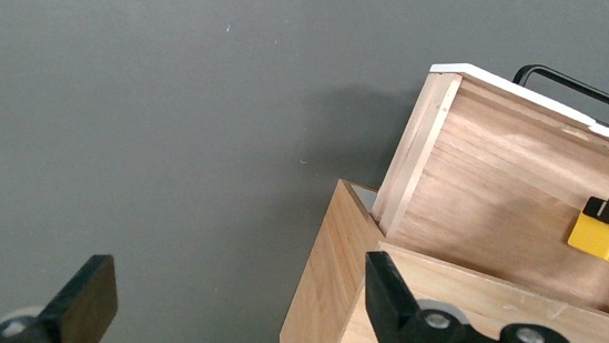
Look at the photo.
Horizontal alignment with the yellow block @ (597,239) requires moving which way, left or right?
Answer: right
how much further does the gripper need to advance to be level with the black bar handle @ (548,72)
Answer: 27.2 centimetres
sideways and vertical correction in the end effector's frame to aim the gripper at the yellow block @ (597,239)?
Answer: right: 34.8 centimetres, down: 8.6 centimetres
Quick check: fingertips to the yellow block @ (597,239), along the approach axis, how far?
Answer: 27.0 centimetres
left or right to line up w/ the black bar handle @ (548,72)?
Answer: right
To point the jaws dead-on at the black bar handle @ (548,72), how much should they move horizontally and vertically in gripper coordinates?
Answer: right: 28.9 centimetres, up: 8.5 centimetres
